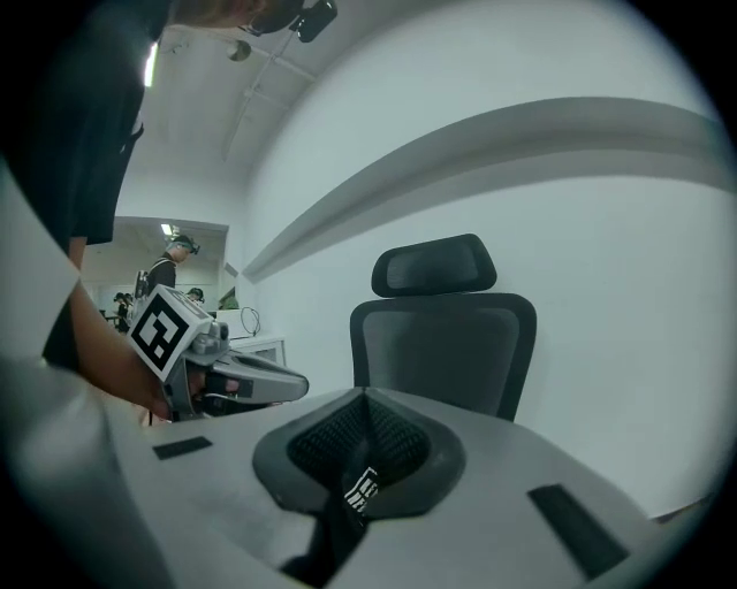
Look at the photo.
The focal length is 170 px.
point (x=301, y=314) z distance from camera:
1079 mm
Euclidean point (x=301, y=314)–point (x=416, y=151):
1038 mm
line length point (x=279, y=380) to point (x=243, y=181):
2882 mm
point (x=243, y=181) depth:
1834 mm
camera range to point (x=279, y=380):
158 mm
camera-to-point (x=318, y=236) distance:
961 mm
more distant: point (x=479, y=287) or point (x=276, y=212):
point (x=276, y=212)
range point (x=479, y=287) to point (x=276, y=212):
1219 mm
